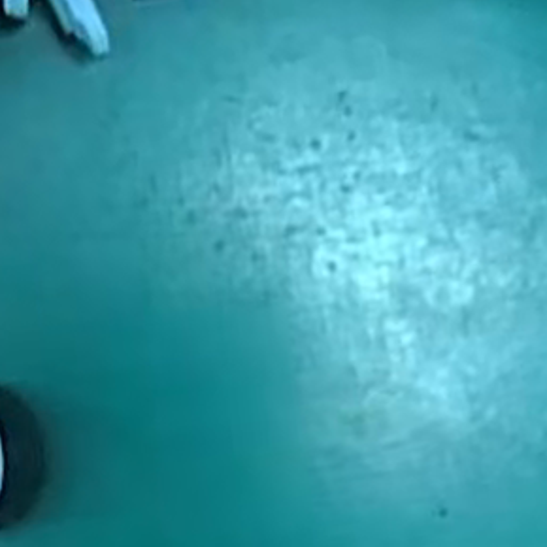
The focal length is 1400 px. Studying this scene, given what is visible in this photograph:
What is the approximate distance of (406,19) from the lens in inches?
9.98

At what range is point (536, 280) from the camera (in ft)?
0.85

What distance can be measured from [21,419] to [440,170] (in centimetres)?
8.8

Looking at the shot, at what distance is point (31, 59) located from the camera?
9.30 inches

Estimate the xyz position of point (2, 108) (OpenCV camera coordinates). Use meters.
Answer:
(-0.046, -0.028, 0.236)

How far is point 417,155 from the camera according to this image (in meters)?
0.26

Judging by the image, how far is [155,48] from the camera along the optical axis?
0.24m

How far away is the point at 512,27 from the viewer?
0.26 metres

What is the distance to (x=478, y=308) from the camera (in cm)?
25.9

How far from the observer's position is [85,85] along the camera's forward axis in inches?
9.43

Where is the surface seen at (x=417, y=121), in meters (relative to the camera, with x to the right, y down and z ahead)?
(0.026, -0.028, 0.257)

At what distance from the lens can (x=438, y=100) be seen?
25.6cm

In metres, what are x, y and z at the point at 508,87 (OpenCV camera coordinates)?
(0.042, -0.034, 0.256)
